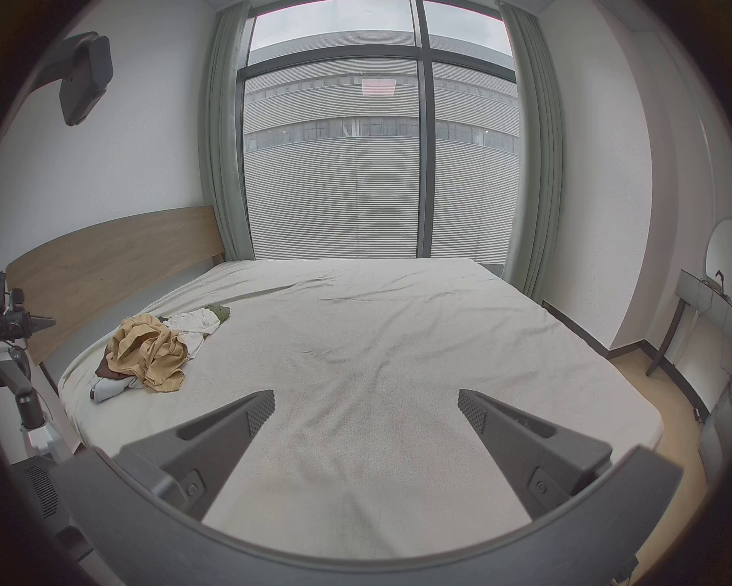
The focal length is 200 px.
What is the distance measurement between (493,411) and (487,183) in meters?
1.630

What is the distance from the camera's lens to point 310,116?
1.127 m

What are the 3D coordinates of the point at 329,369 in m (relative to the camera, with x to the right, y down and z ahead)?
(-0.083, 0.177, 0.441)

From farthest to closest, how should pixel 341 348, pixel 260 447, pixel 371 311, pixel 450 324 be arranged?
pixel 371 311
pixel 450 324
pixel 341 348
pixel 260 447

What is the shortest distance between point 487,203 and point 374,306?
1229 mm

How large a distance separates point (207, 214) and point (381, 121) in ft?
4.765

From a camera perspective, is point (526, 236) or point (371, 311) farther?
point (526, 236)

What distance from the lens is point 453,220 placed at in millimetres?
1310

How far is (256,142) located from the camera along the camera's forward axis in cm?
118.7

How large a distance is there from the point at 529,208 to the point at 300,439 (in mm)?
1737

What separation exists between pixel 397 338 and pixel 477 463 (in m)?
0.361

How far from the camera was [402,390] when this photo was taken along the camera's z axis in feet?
1.247

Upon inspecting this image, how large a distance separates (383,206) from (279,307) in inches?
42.30

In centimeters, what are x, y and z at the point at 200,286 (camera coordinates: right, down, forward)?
(-95.0, -4.2, 93.1)

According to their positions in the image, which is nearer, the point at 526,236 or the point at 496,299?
the point at 496,299

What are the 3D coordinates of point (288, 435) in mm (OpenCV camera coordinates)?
(-137, 249, 289)

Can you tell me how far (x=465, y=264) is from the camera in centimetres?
121.8

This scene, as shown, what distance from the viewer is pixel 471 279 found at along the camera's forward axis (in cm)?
97.4

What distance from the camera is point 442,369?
428mm

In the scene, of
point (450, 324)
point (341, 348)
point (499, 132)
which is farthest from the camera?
point (499, 132)

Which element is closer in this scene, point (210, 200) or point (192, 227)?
point (192, 227)

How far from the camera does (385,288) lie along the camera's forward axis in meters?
0.863

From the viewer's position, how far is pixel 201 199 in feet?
3.857
